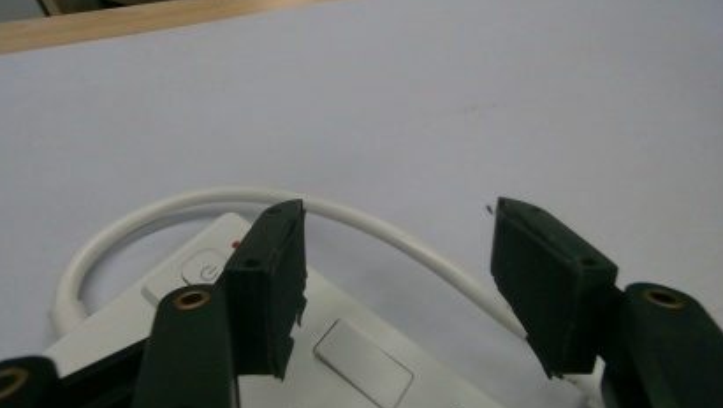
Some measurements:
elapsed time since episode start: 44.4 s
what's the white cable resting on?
The white cable is resting on a pale, flat surface.

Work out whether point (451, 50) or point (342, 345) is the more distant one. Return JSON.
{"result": "point (451, 50)"}

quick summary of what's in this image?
Two dark gripper fingers are open over a white device with a power button and an attached cable, lying on a light surface.

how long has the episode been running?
44.4 s

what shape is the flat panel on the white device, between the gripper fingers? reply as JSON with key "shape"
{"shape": "rectangle"}

